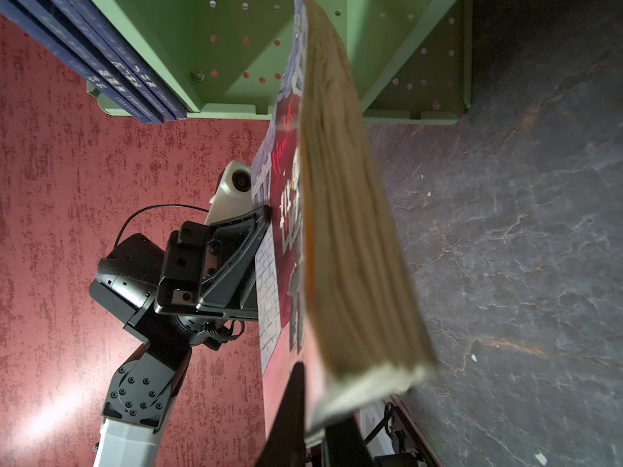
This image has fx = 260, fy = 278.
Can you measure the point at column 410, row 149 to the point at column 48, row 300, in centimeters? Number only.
78.9

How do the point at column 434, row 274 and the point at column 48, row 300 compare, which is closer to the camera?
point at column 434, row 274

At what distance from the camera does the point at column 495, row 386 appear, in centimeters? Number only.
24.4

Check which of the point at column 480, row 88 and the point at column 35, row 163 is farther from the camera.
point at column 35, row 163

